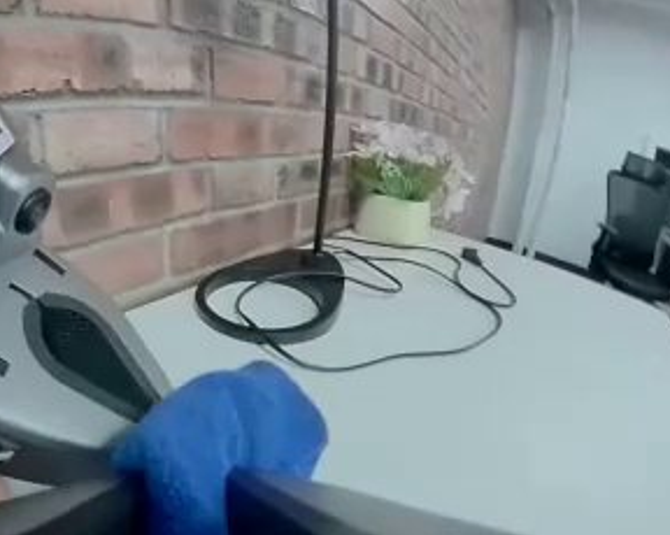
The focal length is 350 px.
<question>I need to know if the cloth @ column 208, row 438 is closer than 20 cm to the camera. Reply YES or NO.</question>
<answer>YES</answer>
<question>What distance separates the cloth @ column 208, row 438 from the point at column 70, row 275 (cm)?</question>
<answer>My estimate is 9.1 cm.</answer>
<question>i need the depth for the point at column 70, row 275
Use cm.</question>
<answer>Somewhere near 11.6 cm.</answer>
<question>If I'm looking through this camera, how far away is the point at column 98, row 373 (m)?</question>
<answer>Looks like 0.113 m.</answer>
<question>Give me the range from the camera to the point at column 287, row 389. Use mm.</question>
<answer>The depth is 125 mm.</answer>
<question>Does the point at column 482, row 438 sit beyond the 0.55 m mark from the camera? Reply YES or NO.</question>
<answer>NO</answer>
